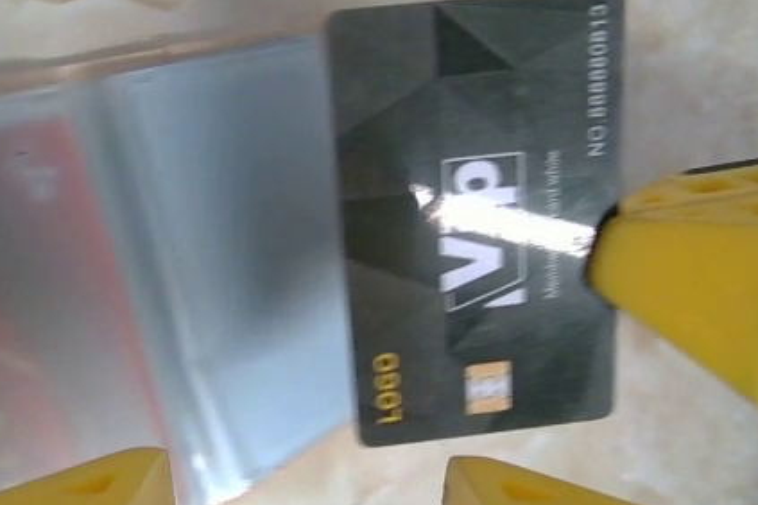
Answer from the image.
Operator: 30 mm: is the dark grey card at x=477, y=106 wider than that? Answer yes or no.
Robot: yes
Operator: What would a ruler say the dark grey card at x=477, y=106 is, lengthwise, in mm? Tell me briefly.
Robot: Measured along its longest side, the dark grey card at x=477, y=106 is about 84 mm.
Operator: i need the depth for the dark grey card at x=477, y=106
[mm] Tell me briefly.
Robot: The distance between the lens and the dark grey card at x=477, y=106 is 127 mm.
